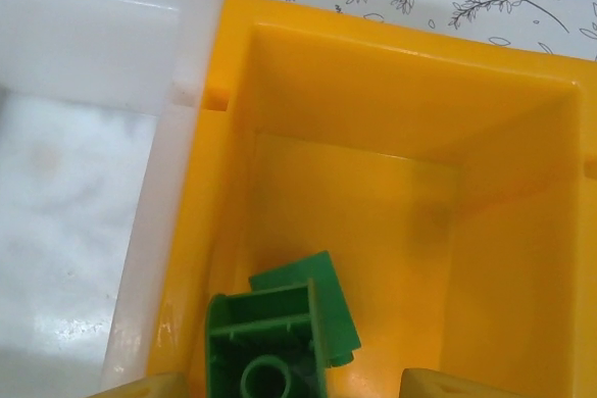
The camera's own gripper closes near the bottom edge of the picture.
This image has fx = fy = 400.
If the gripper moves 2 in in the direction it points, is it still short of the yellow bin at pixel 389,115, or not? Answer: Yes
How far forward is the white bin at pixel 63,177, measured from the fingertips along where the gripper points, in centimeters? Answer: 11.0 cm
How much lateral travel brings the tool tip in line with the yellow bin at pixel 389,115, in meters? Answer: Right by 0.039 m
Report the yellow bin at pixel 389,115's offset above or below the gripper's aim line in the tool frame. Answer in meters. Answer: Up by 0.049 m
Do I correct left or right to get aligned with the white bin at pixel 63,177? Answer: Left
